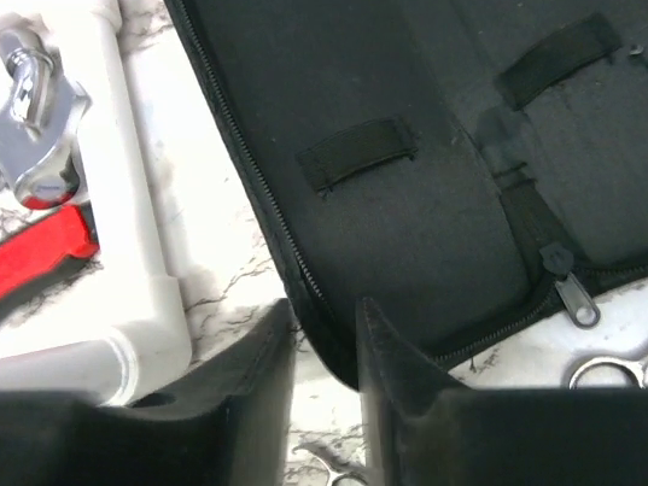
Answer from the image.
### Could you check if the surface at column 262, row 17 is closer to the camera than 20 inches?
yes

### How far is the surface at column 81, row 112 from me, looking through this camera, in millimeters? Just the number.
215

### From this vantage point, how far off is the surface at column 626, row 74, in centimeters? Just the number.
16.7

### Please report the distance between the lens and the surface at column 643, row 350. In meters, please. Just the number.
0.170

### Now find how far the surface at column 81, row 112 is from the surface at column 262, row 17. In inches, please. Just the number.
3.6

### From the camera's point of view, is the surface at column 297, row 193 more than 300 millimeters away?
no

